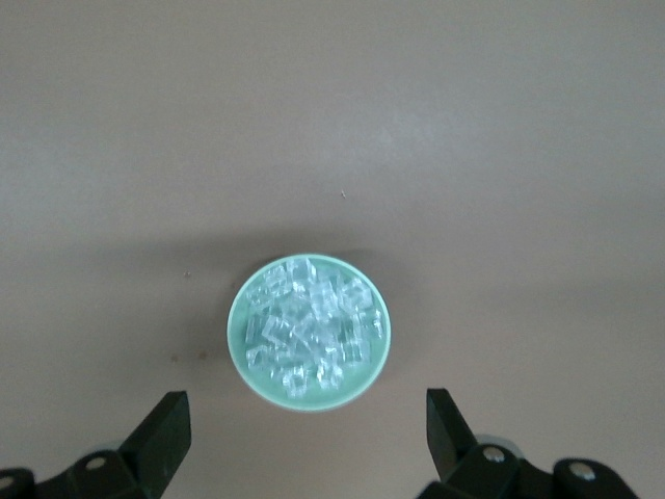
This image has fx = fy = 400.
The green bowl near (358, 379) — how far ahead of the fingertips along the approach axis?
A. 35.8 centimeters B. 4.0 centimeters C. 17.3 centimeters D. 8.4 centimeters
C.
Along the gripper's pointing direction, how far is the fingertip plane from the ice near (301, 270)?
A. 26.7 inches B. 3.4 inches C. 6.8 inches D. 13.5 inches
C.
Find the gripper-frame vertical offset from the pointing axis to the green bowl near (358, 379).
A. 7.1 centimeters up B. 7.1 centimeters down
B.
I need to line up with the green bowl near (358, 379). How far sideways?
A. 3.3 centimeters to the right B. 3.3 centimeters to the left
A.
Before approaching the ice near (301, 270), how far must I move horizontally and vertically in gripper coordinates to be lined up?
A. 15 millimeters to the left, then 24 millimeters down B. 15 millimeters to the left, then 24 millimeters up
B.
